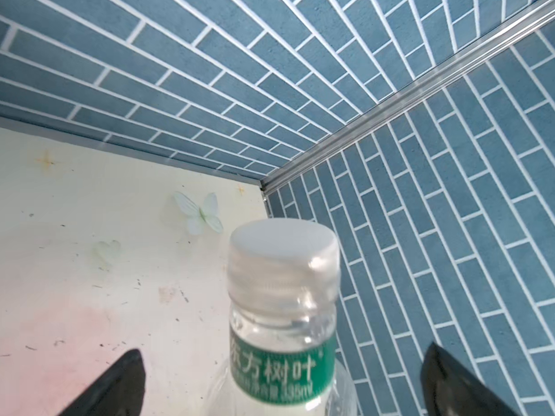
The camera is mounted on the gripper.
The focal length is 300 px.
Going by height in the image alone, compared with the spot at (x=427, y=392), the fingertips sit higher.
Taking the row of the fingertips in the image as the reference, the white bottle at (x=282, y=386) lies below it.
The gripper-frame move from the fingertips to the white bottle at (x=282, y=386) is 0.0 inches to the right, 0.4 inches down and 0.1 inches back.
